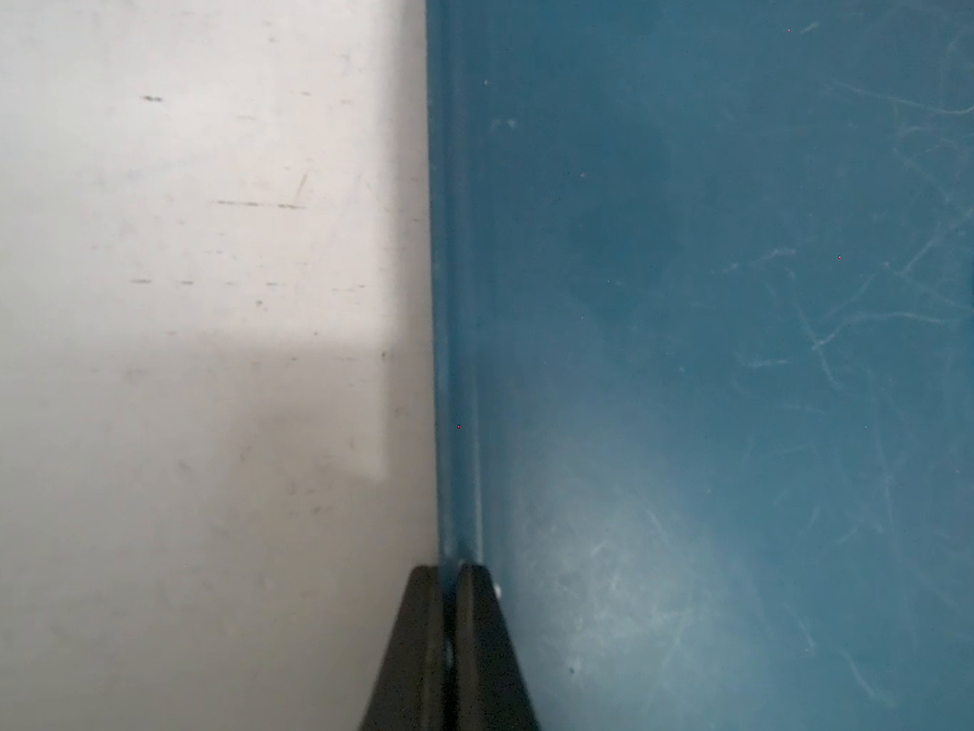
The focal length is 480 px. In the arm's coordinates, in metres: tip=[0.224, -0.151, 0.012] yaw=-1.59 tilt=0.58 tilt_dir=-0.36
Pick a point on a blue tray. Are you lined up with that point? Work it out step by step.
Blue tray: pixel (753, 103)
Where the gripper would land: (458, 584)
Offset right in the picture ≈ 0.070 m
Offset up in the picture ≈ 0.097 m
Picture right, in the arm's axes = (cos(yaw), sin(yaw)) = (cos(-1.59), sin(-1.59)) = (-0.019, -1.000)
Picture up, in the arm's axes = (-sin(yaw), cos(yaw)) = (1.000, -0.019)
Move = offset right × picture right + offset up × picture up = 0.070 × (-0.019, -1.000) + 0.097 × (1.000, -0.019) = (0.096, -0.072) m
Target = tip + move = (0.224, -0.151) + (0.096, -0.072) = (0.320, -0.223) m
Length of the move = √(0.096² + (-0.072)²) = 0.120 m
Lined up (within 0.02 m)? 0.120 ≥ 0.02, so no
